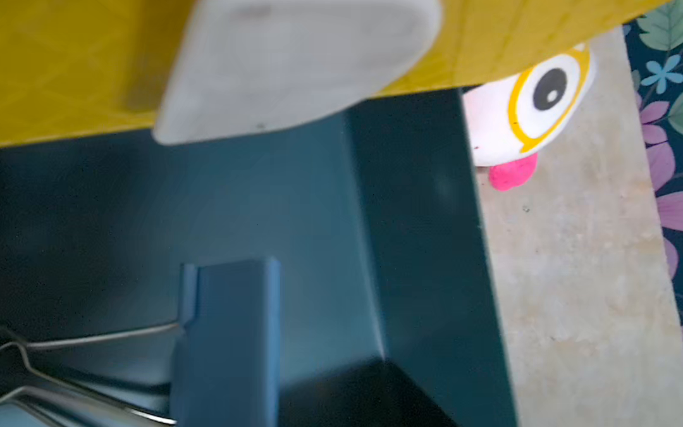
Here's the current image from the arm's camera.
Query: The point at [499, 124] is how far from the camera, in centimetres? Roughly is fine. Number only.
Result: 29
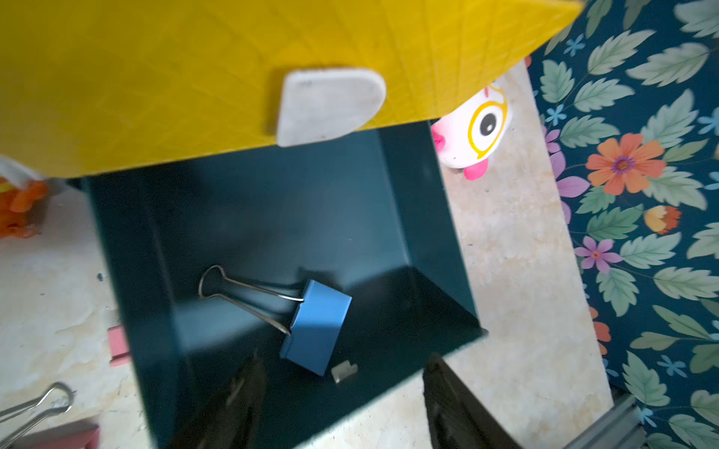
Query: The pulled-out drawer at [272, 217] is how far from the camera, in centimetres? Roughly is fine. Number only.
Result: 18
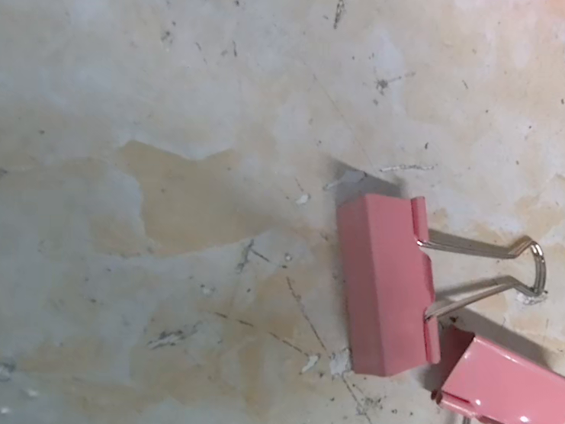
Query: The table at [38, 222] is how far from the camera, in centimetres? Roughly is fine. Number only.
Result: 15
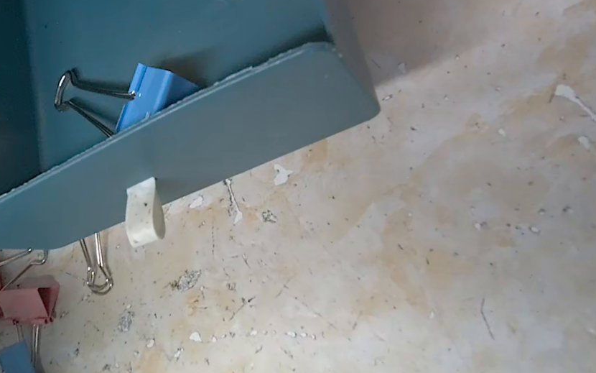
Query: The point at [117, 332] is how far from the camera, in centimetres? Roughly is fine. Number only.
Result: 30
